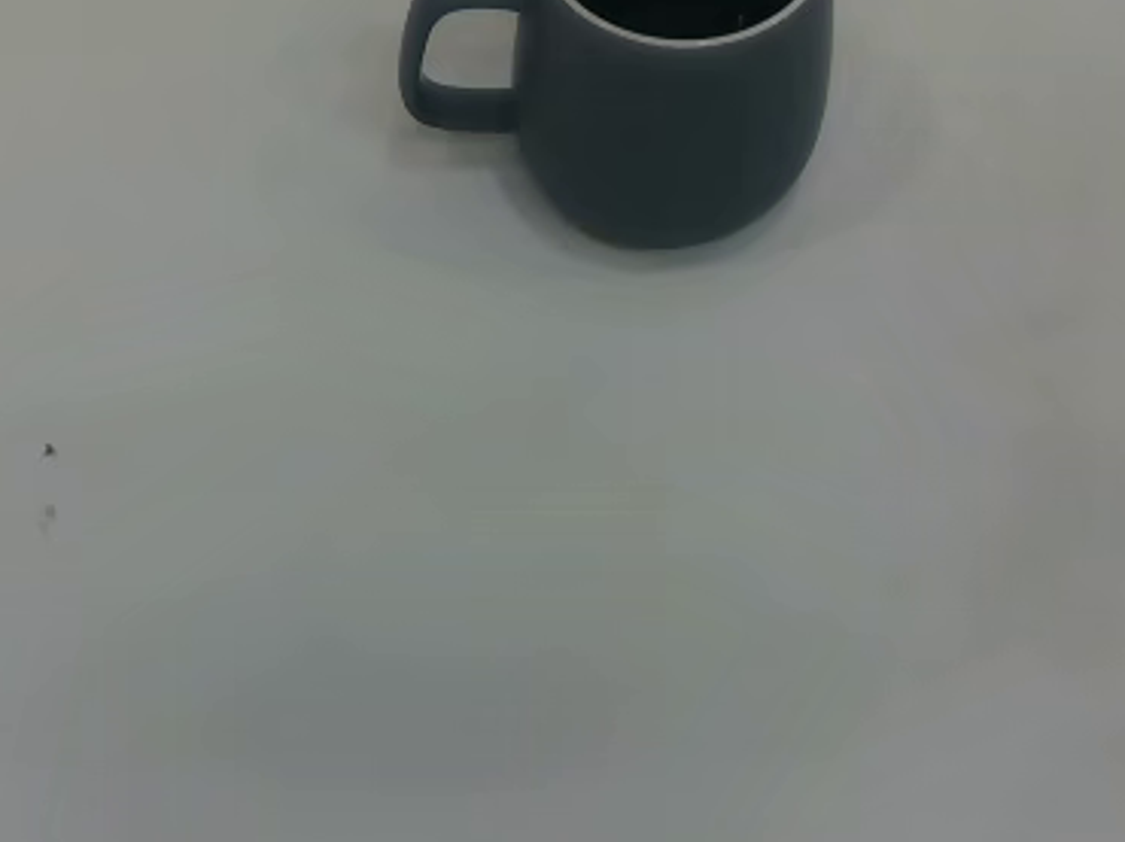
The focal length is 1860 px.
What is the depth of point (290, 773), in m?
0.52
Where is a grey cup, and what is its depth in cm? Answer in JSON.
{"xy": [664, 141], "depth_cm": 53.2}
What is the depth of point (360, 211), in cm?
59.9
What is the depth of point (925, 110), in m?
0.61
